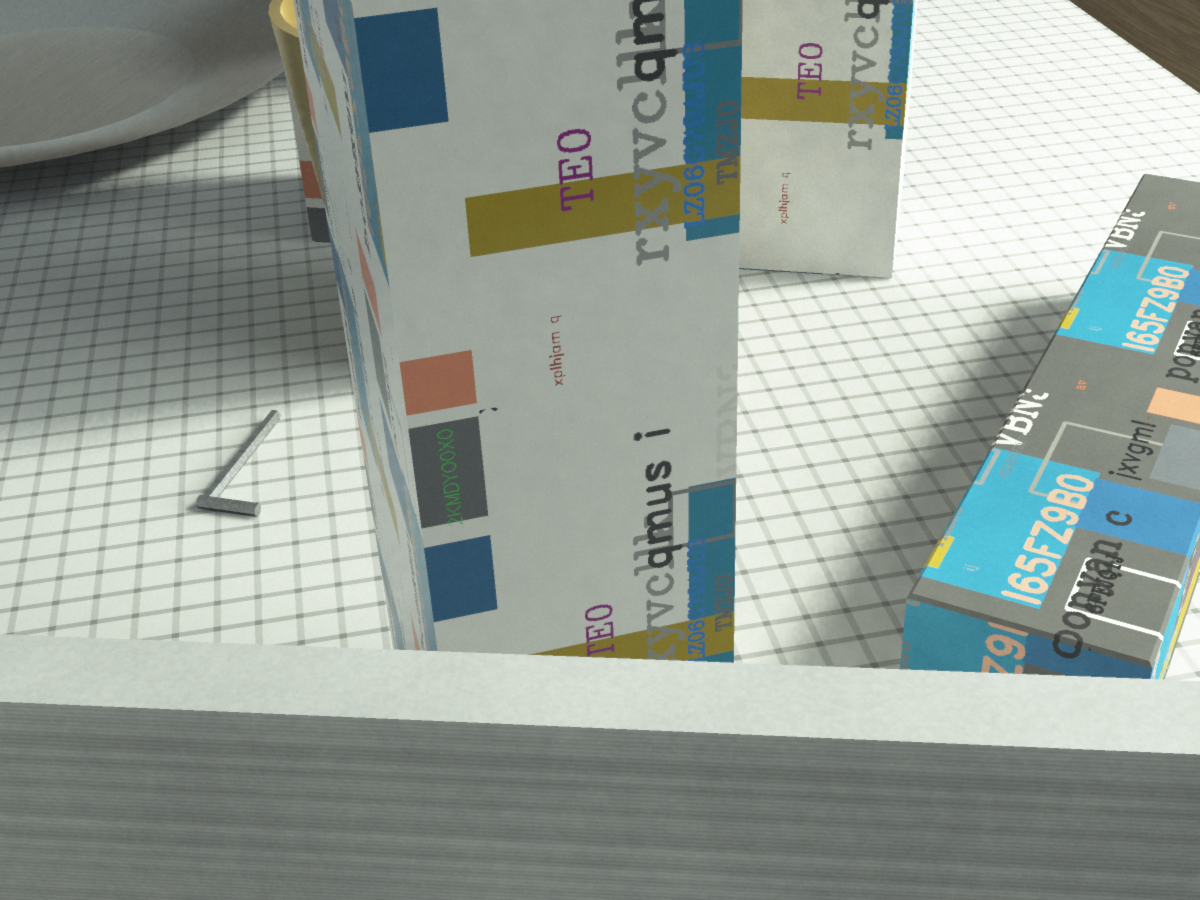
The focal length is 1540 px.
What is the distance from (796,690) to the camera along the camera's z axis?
0.496 feet

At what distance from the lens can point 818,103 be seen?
17.31 inches

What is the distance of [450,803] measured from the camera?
0.156m

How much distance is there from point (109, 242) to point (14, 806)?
0.374m

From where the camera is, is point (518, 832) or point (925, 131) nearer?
point (518, 832)

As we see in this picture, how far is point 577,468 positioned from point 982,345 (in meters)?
0.270

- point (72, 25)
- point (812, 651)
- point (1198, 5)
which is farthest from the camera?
point (1198, 5)

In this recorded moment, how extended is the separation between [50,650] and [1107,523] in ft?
0.693

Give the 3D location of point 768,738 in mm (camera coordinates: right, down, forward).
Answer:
(16, 27, 147)

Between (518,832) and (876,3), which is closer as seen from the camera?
(518,832)

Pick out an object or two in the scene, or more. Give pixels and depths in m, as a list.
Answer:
- hex key (232, 470): 0.392 m

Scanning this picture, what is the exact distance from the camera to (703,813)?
0.503ft

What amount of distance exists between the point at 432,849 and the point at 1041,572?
0.544 feet

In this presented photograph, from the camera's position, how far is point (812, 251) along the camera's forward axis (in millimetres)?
466

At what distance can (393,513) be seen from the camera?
23.5 cm

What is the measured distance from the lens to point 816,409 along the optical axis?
0.410 m

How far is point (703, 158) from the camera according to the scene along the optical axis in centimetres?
17.0

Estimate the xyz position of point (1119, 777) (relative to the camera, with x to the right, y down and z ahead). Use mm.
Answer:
(49, 31, 145)
